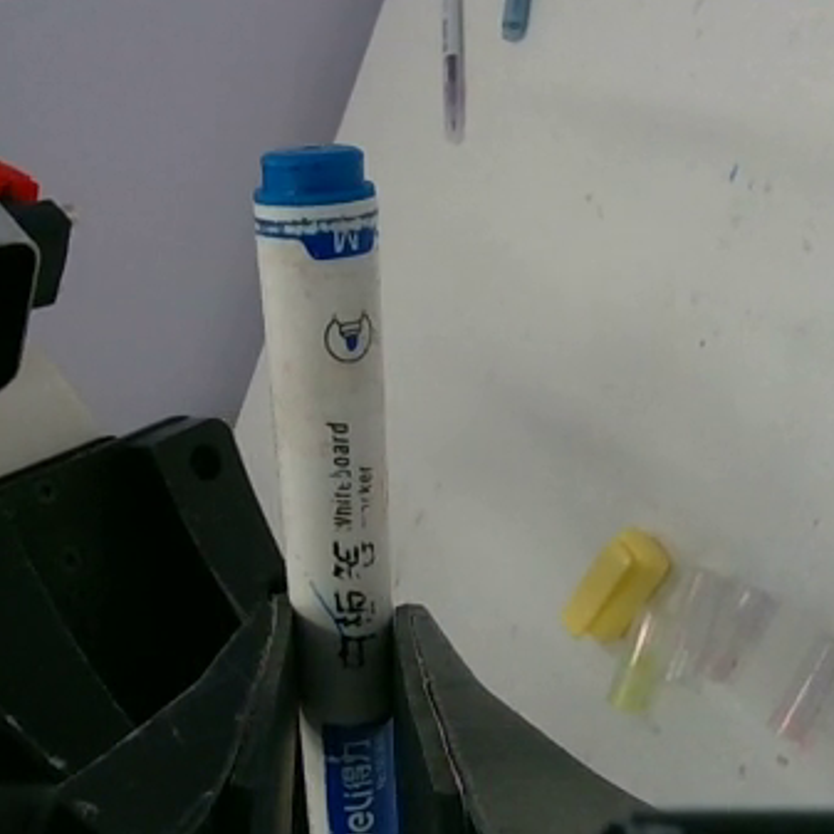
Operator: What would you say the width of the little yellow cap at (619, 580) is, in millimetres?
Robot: approximately 23 mm
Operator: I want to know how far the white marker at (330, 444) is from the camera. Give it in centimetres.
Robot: approximately 12.1 cm
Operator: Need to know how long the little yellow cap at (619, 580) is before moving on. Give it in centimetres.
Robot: approximately 4.4 cm
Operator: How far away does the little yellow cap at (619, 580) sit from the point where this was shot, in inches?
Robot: approximately 13.5 in
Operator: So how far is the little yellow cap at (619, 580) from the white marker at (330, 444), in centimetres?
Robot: approximately 24.6 cm
